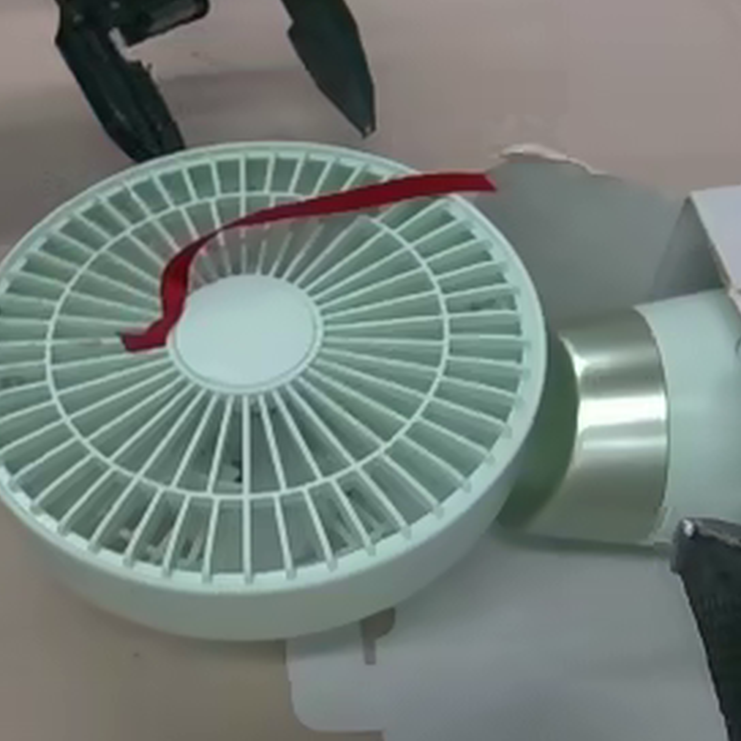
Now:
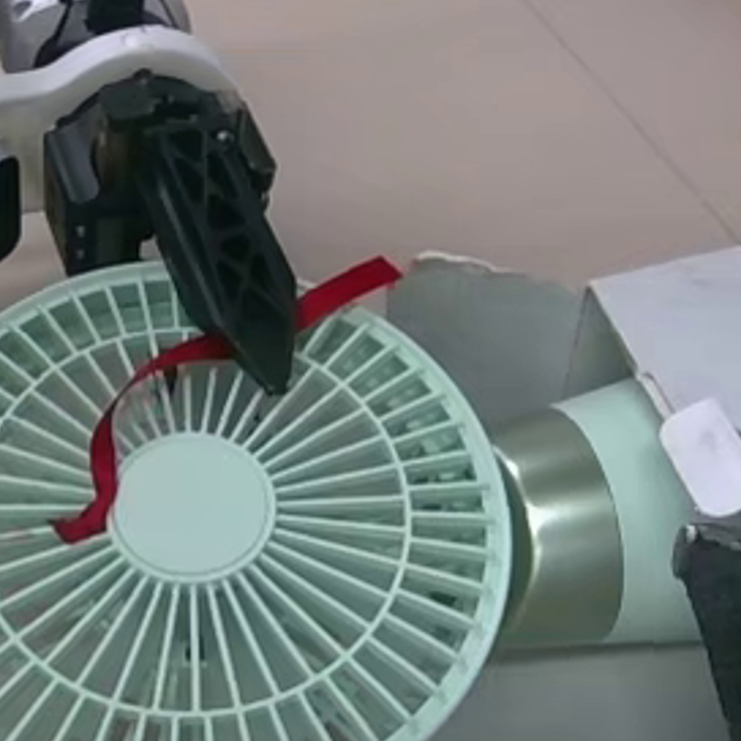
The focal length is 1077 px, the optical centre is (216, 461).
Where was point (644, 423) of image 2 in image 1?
[725, 334]
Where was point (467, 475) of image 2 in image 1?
moved
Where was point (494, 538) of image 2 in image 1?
moved
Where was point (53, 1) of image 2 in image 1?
moved
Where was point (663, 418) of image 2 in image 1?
out of view
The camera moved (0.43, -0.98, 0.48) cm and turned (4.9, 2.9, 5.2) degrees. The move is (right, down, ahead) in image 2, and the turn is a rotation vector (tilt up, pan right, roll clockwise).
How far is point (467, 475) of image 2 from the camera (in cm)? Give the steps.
Match in image 1: it moved, so can't triangulate
Estimated depth ~ 23.7 cm
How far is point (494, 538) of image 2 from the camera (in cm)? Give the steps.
Match in image 1: it moved, so can't triangulate
Estimated depth ~ 22.5 cm
